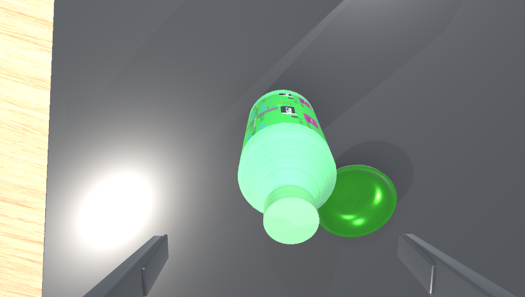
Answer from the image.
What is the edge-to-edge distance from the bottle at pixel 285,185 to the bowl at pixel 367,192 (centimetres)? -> 3
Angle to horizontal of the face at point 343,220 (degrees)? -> 42
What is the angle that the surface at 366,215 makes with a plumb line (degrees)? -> 49
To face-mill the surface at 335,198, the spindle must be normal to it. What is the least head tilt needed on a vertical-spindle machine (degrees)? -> 0
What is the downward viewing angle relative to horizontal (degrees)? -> 67
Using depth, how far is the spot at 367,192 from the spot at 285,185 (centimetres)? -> 20
